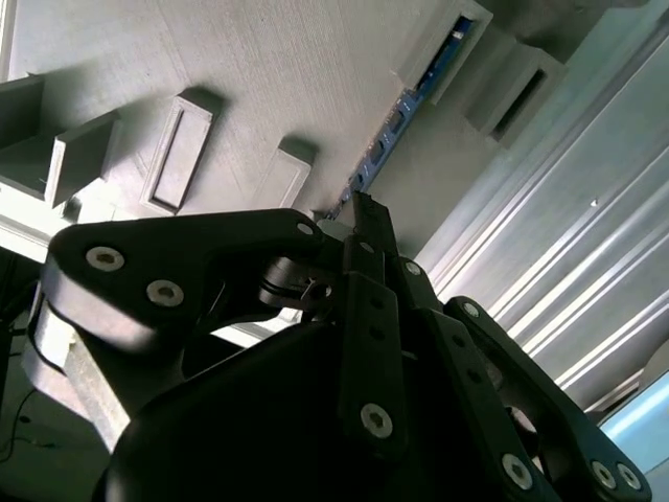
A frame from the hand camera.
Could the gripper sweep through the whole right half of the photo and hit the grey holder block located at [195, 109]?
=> no
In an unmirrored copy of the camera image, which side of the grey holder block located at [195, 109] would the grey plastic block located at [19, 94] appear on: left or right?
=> left
